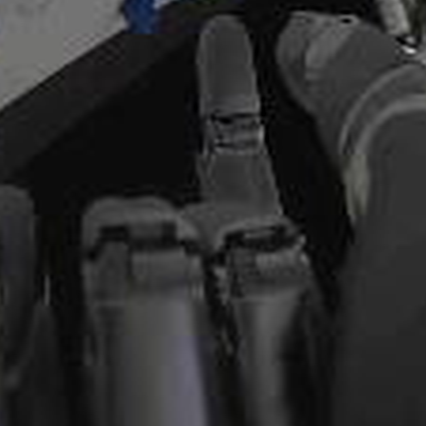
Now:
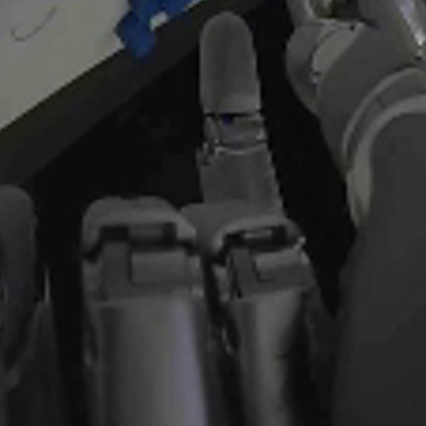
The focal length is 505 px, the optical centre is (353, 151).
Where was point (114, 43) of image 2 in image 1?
[119, 22]
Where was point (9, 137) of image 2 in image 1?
[15, 112]
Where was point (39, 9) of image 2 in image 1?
out of view
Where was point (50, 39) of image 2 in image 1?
[56, 15]
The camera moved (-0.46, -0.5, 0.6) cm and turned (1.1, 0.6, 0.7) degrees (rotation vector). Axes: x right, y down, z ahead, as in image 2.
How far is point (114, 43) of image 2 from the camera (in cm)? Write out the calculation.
Match in image 1: (119, 22)
Lens distortion: too large to triangulate
Depth ≈ 30.5 cm
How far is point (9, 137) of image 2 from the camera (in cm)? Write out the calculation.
Match in image 1: (15, 112)
Lens distortion: too large to triangulate
Depth ≈ 27.3 cm
